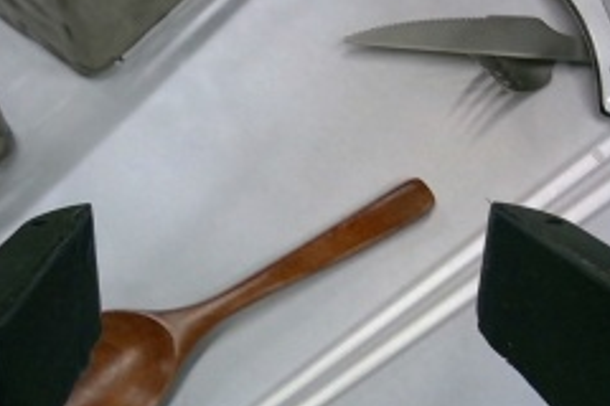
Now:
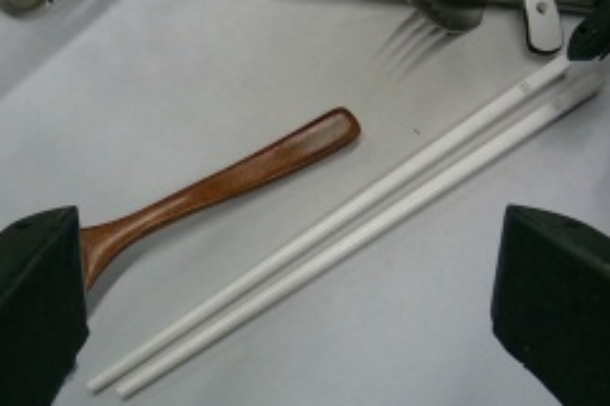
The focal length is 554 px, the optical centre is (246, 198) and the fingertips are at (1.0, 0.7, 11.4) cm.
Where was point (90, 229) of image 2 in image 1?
[174, 311]
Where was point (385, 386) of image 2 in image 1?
out of view
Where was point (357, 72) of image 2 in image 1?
[428, 136]
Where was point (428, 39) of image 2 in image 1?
[498, 100]
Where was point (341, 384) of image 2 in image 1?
out of view
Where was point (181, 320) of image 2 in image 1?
[267, 401]
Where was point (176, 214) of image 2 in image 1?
[257, 294]
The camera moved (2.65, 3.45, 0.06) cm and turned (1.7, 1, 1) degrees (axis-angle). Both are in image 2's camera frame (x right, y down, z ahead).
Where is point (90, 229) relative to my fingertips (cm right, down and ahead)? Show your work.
Match in image 1: (174, 311)
Lens distortion: small
Without the rotation = (174, 311) rotated by (-1.7, -1, -1) degrees = (166, 330)
Disparity in y = 330 − 229 = 101 px
Pixels from centre = 330 − 198 = 132 px
Depth = (focal length × move down − pixels from centre × move ahead) / disparity = (554 × 3.45 − 132 × 0.06) / 101 = (1911.3 − 7.92) / 101 = 1903.38 / 101 = 18.8 cm
Right of the camera = (x − centre x) × depth / focal length = (90 − 246) × 18.8 / 554 = -5.3 cm
Down from the camera = (y − centre y) × depth / focal length = (229 − 198) × 18.8 / 554 = 1.1 cm
Offset = (right, down, depth) − fingertips = (-5.3, 1.1, 18.8) − (1.0, 0.7, 11.4) = (-6.3, 0.4, 7.4) cm
Between the fingers? no
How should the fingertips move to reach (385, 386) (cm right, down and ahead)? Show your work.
Match in image 1: out of view, so can't triangulate
Estimated depth ≈ 18.5 cm
Right of the camera = (x − centre x) × depth / focal length = (385 − 246) × 18.5 / 554 = 4.6 cm
Down from the camera = (y − centre y) × depth / focal length = (386 − 198) × 18.5 / 554 = 6.3 cm
Offset = (right, down, depth) − fingertips = (4.6, 6.3, 18.5) − (1.0, 0.7, 11.4) = (3.6, 5.6, 7.1) cm
Between the fingers? no
